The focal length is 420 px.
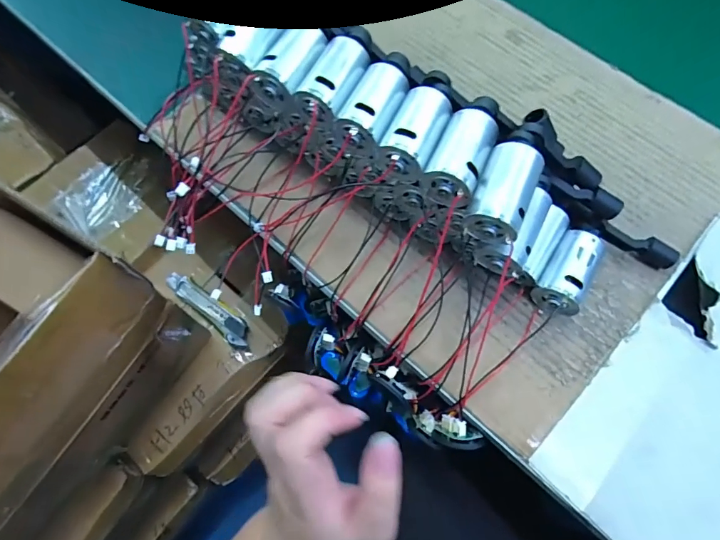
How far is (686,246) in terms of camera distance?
350 mm

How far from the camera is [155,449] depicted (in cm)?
54.0

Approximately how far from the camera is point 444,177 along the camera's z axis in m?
0.270

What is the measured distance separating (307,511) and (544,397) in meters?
0.186

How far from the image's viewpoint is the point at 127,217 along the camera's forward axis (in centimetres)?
63.5

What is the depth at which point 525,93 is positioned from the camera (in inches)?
16.07

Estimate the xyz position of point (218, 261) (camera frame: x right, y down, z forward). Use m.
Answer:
(-0.209, -0.012, 0.624)

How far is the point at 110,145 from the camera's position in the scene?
0.688m

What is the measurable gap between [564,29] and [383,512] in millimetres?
845

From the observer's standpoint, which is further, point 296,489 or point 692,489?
point 692,489

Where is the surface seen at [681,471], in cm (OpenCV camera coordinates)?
(22.6, 14.2, 29.7)

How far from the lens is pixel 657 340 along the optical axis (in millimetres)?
321

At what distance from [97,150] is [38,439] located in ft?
1.597

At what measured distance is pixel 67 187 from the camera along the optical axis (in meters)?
0.653

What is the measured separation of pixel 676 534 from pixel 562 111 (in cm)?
34.9

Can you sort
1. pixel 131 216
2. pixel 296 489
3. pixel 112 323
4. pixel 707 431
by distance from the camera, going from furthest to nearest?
pixel 131 216 > pixel 112 323 > pixel 707 431 > pixel 296 489

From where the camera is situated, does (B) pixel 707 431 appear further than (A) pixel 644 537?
Yes

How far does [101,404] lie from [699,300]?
0.526 meters

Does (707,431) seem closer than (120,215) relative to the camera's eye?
Yes

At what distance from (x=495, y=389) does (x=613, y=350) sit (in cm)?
9.6

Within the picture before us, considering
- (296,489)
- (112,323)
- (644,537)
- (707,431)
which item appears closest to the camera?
(296,489)

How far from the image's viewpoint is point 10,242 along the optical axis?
0.451 metres

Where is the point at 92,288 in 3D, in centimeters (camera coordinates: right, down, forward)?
(-22.1, 1.5, 34.8)
